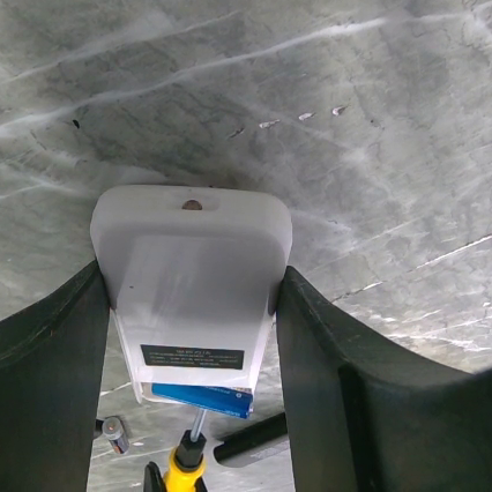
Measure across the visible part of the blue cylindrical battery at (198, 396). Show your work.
Actual span: about 4.3 cm
Edge pixels: (151, 387), (251, 406)
Span in the image = sqrt((251 - 151)^2 + (406 - 387)^2) = 102 px
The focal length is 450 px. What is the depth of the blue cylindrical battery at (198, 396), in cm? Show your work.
Distance from the camera = focal length * actual span / span in the image = 450 * 4.3 / 102 = 19.0 cm
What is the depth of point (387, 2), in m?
0.100
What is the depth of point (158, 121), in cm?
11.2
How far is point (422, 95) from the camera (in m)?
0.122
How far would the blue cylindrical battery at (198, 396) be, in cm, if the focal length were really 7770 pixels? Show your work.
Distance from the camera = focal length * actual span / span in the image = 7770 * 4.3 / 102 = 327.6 cm
